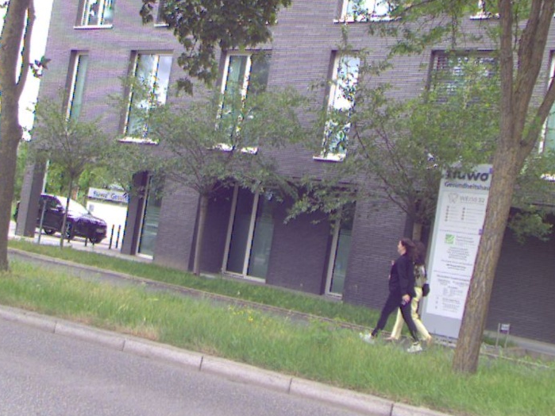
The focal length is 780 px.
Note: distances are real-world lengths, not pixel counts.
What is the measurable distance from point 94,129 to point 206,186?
4.44 meters

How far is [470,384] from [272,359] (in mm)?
1936

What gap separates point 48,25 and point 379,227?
1401cm

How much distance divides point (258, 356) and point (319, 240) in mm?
13598

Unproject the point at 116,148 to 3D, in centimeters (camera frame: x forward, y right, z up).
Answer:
(2115, -443, 157)

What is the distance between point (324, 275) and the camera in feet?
70.2

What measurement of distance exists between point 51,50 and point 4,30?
592 inches

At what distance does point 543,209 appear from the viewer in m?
15.2

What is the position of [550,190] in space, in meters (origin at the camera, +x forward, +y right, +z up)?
(14.32, 4.82, 0.30)

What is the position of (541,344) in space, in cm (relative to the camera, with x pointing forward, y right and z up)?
(1741, 567, -286)

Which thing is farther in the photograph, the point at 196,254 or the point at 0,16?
the point at 196,254

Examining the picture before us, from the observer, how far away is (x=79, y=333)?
28.3ft

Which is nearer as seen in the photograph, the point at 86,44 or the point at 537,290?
the point at 537,290

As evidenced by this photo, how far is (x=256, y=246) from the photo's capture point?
976 inches

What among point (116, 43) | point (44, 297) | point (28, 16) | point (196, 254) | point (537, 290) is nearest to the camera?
point (44, 297)

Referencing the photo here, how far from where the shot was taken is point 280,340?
9564 mm

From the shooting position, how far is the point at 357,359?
26.6 feet

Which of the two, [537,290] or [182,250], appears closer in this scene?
[537,290]

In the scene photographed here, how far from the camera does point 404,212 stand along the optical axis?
1715 cm

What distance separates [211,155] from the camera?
19302 mm

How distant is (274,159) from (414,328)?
873 cm

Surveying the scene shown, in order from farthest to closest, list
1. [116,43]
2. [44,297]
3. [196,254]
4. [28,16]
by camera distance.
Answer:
[116,43] > [196,254] > [28,16] > [44,297]

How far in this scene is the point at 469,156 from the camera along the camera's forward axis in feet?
42.1
